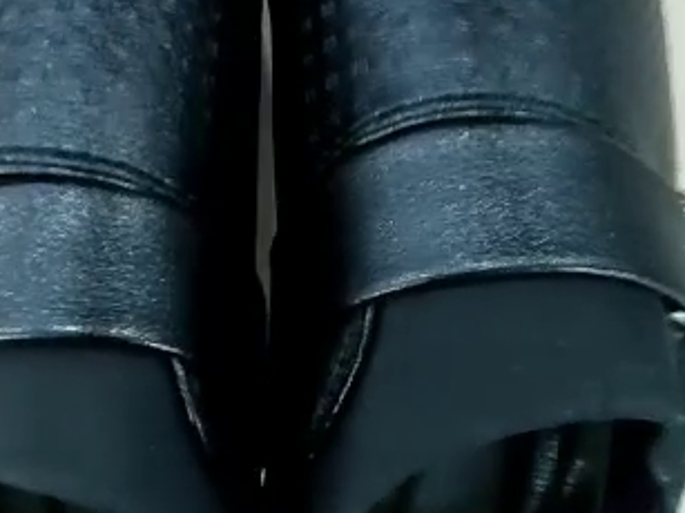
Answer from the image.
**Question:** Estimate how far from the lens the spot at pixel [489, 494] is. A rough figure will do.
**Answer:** About 12 cm.

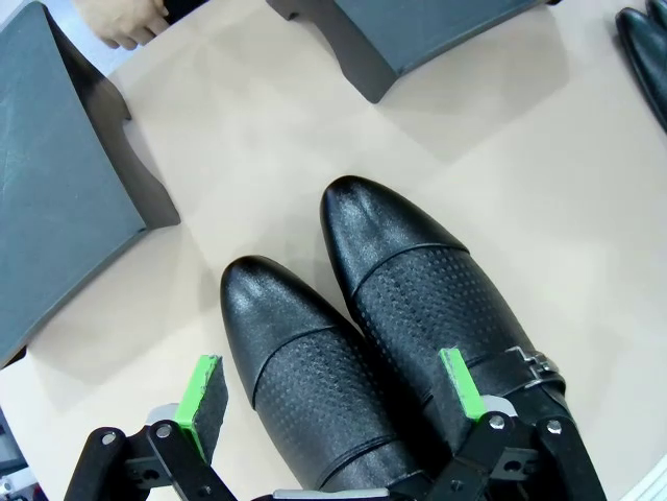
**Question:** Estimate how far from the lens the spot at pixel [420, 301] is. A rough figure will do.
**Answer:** About 20 cm.

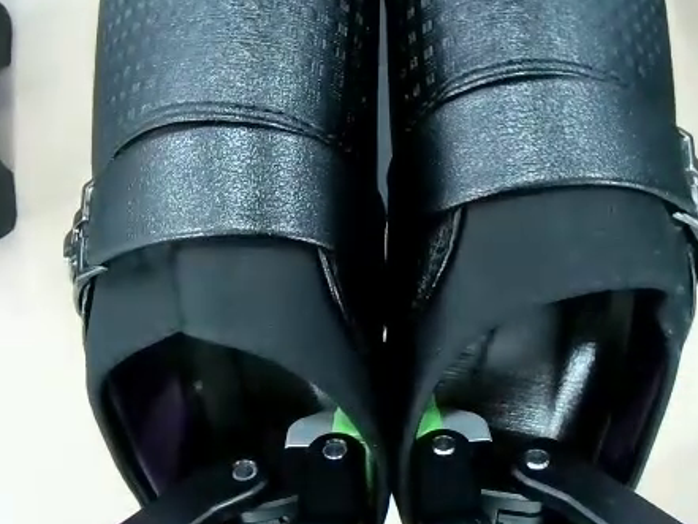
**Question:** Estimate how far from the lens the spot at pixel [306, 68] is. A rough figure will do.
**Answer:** About 11 cm.

